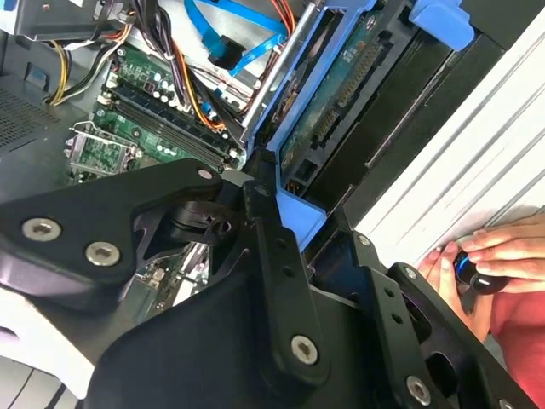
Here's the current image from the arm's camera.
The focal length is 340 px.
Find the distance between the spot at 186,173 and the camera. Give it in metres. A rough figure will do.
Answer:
0.10 m
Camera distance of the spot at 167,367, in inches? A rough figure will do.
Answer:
2 in
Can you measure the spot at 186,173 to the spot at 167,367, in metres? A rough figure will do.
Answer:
0.06 m
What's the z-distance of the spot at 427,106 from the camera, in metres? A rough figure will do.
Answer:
0.20 m
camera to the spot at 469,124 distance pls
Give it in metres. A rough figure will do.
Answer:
0.37 m
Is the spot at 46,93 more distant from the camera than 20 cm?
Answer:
yes
